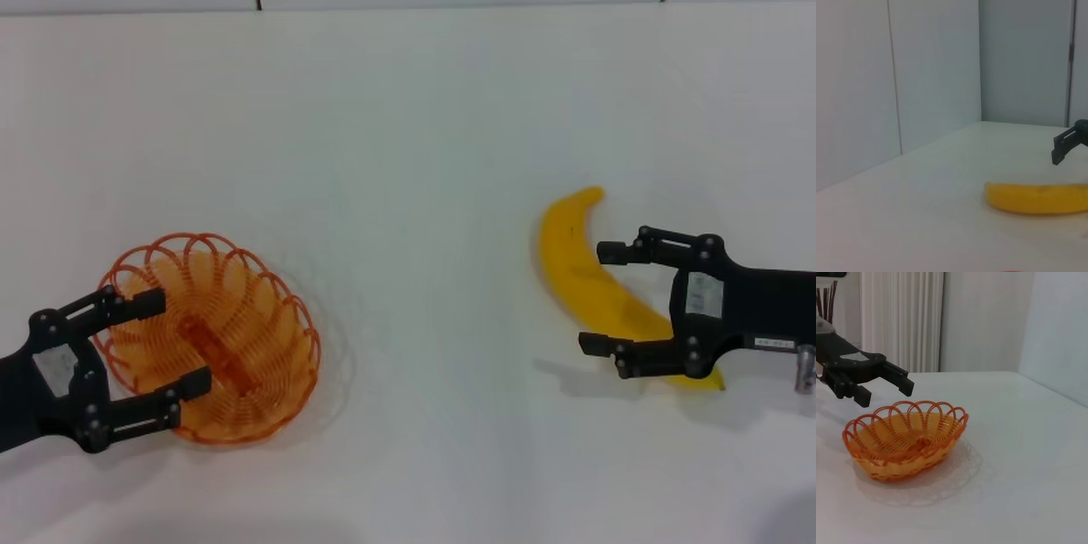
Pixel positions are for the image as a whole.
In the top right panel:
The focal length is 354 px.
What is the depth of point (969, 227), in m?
0.451
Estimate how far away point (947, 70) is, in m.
0.897
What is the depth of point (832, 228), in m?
0.464
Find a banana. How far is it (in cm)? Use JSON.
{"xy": [1049, 197], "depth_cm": 46.0}
